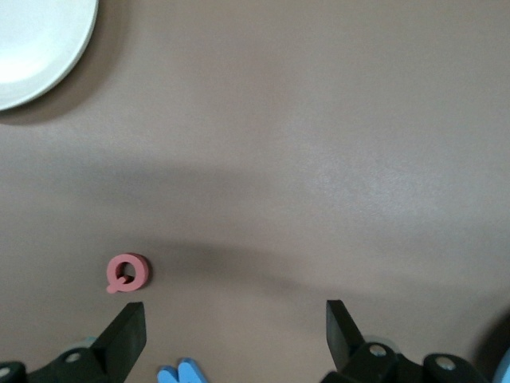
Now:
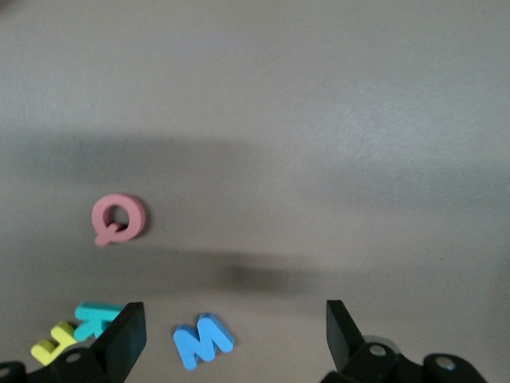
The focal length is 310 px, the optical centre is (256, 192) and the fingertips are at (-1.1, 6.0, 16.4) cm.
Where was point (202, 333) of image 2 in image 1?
[181, 375]
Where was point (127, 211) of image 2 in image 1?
[134, 266]
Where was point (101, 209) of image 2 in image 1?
[114, 265]
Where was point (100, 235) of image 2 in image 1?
[111, 285]
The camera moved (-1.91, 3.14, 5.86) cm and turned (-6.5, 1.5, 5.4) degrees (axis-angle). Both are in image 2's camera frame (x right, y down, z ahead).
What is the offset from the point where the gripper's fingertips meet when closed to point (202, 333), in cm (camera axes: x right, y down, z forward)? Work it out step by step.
In image 1: (181, 375)
Lens distortion: small
With the camera's turn undone = (181, 375) rotated by (6.5, -1.5, -5.4) degrees = (192, 337)
Shift in x = 192 - 202 = -10 px
Pixels from centre = 192 - 256 = -64 px
Depth = (focal length * move right - pixels from centre * move ahead) / shift = (310 * (-1.91) - (-64) * 5.86) / (-10) = (-592.1 - (-375.04)) / (-10) = -217.06 / (-10) = 21.7 cm
Right of the camera = (x - centre x) * depth / focal length = (202 - 256) * 21.7 / 310 = -3.8 cm
Down from the camera = (y - centre y) * depth / focal length = (333 - 192) * 21.7 / 310 = 9.9 cm
Offset = (right, down, depth) - fingertips = (-3.8, 9.9, 21.7) - (-1.1, 6.0, 16.4) = (-2.7, 3.9, 5.3) cm
If I closed now, would that point be between the fingertips? no
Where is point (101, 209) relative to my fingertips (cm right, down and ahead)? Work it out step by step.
In image 1: (114, 265)
Lens distortion: small
With the camera's turn undone = (114, 265) rotated by (6.5, -1.5, -5.4) degrees = (113, 243)
Shift in y = 243 - 209 = 34 px
Pixels from centre = 243 - 192 = 51 px
Depth = (focal length * move down - pixels from centre * move ahead) / shift = (310 * 3.14 - 51 * 5.86) / 34 = (973.4 - 298.86) / 34 = 674.54 / 34 = 19.8 cm
Right of the camera = (x - centre x) * depth / focal length = (101 - 256) * 19.8 / 310 = -9.9 cm
Down from the camera = (y - centre y) * depth / focal length = (209 - 192) * 19.8 / 310 = 1.1 cm
Offset = (right, down, depth) - fingertips = (-9.9, 1.1, 19.8) - (-1.1, 6.0, 16.4) = (-8.8, -4.9, 3.4) cm
If I closed now, would that point be between the fingertips? no
